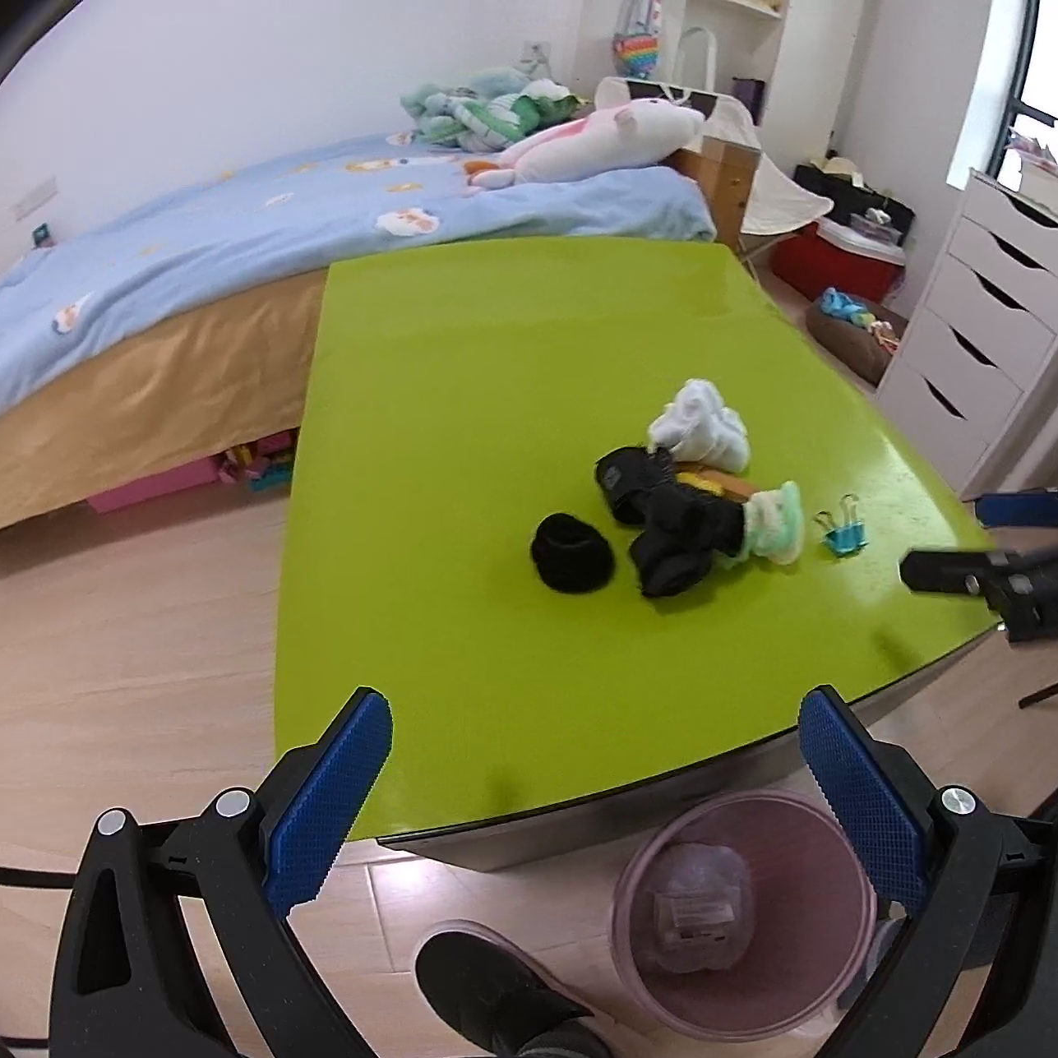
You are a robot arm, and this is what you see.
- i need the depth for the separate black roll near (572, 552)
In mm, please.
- The z-distance from the camera to the separate black roll near (572, 552) is 220 millimetres.
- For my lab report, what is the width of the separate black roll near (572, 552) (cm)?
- The true width of the separate black roll near (572, 552) is 4.0 centimetres.
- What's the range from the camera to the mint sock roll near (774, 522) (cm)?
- The mint sock roll near (774, 522) lies at roughly 22.8 centimetres from the camera.
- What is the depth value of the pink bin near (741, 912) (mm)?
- The z-distance from the camera to the pink bin near (741, 912) is 428 millimetres.
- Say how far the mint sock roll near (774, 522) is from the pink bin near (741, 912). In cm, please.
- Straight-line distance, the mint sock roll near (774, 522) to the pink bin near (741, 912): 45.0 centimetres.
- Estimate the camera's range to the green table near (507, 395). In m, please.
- The distance between the lens and the green table near (507, 395) is 0.321 metres.
